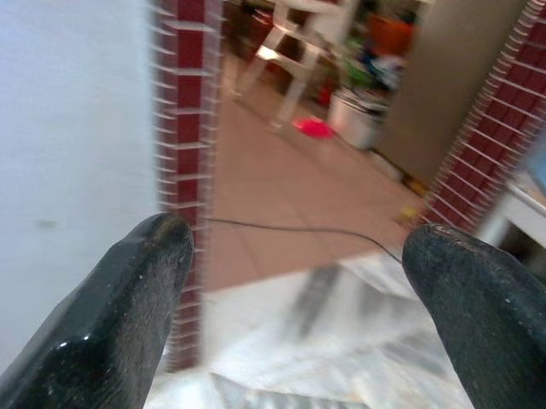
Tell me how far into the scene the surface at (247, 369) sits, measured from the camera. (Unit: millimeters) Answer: 865 mm from the camera.
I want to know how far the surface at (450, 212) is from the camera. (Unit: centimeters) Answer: 116.4 cm from the camera.
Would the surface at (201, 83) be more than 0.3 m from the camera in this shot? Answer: Yes.
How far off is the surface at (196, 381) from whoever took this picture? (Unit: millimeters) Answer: That's 823 mm.
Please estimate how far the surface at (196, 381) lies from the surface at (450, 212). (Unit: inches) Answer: Roughly 36.6 in in a straight line.
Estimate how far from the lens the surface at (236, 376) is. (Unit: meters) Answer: It's roughly 0.848 m from the lens.
